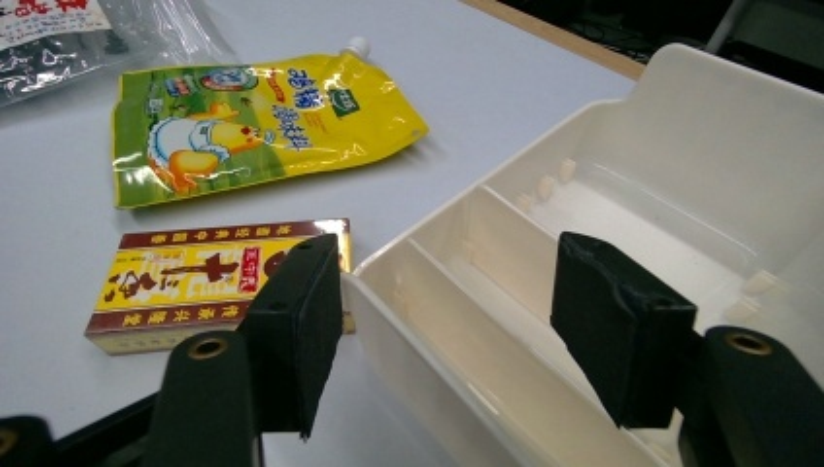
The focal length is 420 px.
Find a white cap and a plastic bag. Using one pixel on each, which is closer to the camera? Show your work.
White cap: pixel (358, 43), depth ≈ 35.7 cm
Plastic bag: pixel (224, 127), depth ≈ 28.4 cm
Comparison: 28.4 < 35.7
Closer: plastic bag
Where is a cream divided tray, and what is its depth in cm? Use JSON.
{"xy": [677, 172], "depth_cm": 25.8}
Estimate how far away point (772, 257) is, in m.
0.238
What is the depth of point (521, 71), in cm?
38.2
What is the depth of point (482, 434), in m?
0.115
